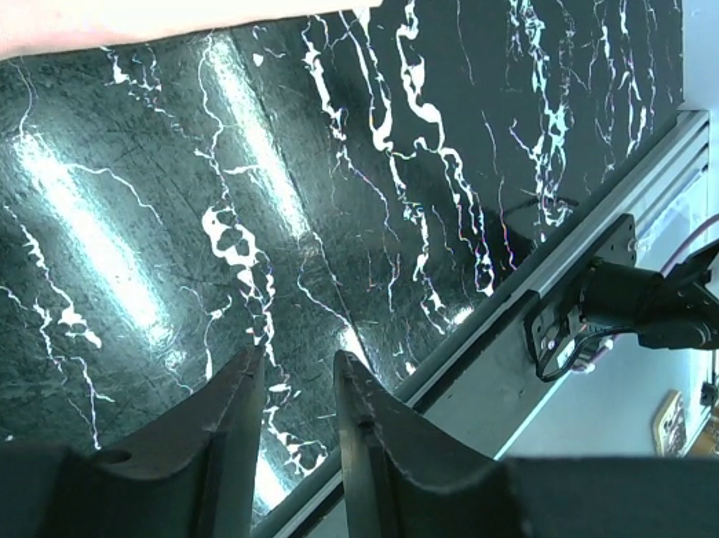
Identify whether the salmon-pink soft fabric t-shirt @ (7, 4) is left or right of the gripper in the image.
Left

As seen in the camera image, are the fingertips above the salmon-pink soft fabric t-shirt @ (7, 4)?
No

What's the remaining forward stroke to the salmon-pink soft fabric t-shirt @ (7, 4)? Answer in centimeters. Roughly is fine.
13 centimeters

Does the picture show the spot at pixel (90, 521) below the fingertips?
Yes

